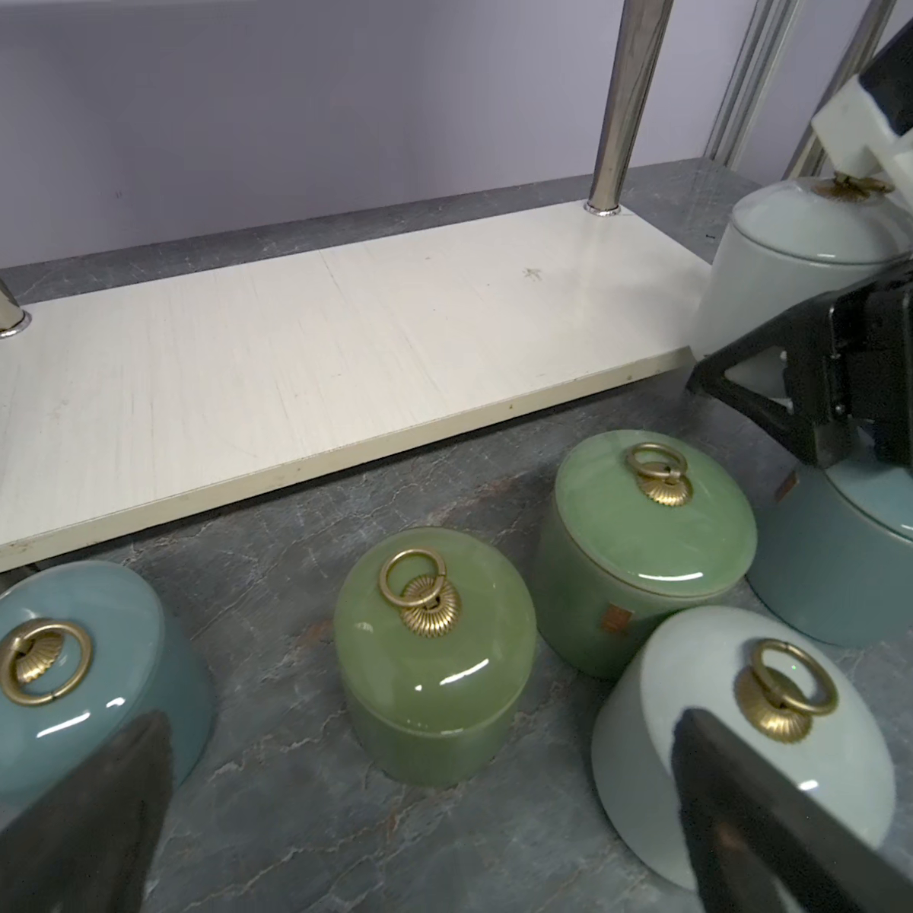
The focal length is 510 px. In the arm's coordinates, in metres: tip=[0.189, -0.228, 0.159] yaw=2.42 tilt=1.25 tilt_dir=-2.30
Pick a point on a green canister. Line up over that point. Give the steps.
Green canister: pixel (436, 613)
Where the gripper would land: (399, 874)
Offset right in the image ≈ 0.011 m
Offset up in the image ≈ 0.056 m
Image right, in the arm's axes = (cos(yaw), sin(yaw)) = (cos(2.42), sin(2.42)) = (-0.751, 0.661)
Image up, in the arm's axes = (-sin(yaw), cos(yaw)) = (-0.661, -0.751)
Move = offset right × image right + offset up × image up = 0.011 × (-0.751, 0.661) + 0.056 × (-0.661, -0.751) = (-0.045, -0.035) m
New position = tip + move = (0.189, -0.228) + (-0.045, -0.035) = (0.144, -0.263) m
Distance to move = √((-0.045)² + (-0.035)²) = 0.057 m
Already lined up (within 0.02 m)? 0.057 ≥ 0.02, so no
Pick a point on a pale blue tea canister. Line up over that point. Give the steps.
Pale blue tea canister: pixel (76, 654)
Where the gripper would land: (399, 874)
Offset right in the image ≈ -0.109 m
Offset up in the image ≈ 0.044 m
Image right, in the arm's axes = (cos(yaw), sin(yaw)) = (cos(2.42), sin(2.42)) = (-0.751, 0.661)
Image up, in the arm's axes = (-sin(yaw), cos(yaw)) = (-0.661, -0.751)
Move = offset right × image right + offset up × image up = -0.109 × (-0.751, 0.661) + 0.044 × (-0.661, -0.751) = (0.053, -0.105) m
New position = tip + move = (0.189, -0.228) + (0.053, -0.105) = (0.242, -0.333) m
Distance to move = √(0.053² + (-0.105)²) = 0.118 m
Already lined up (within 0.02 m)? 0.118 ≥ 0.02, so no
